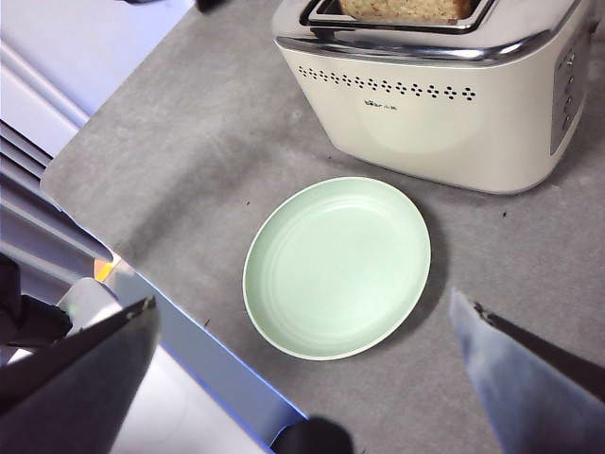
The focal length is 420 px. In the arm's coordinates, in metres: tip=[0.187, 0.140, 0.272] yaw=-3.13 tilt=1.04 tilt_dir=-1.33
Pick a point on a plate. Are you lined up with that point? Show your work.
Plate: at (335, 266)
Where the gripper would land if lowered straight down: (425, 444)
Error right in the picture ≈ -0.066 m
Error up in the picture ≈ 0.168 m
Picture right, in the arm's axes = (cos(yaw), sin(yaw)) = (cos(-3.13), sin(-3.13)) = (-1.000, -0.012)
Picture up, in the arm's axes = (-sin(yaw), cos(yaw)) = (0.012, -1.000)
Move = error right × picture right + error up × picture up = -0.066 × (-1.000, -0.012) + 0.168 × (0.012, -1.000) = (0.068, -0.167) m
Goal = tip + move = (0.187, 0.140) + (0.068, -0.167) = (0.255, -0.027) m
Length of the move = √(0.068² + (-0.167)²) = 0.180 m
Lined up (within 0.02 m)? 0.180 ≥ 0.02, so no
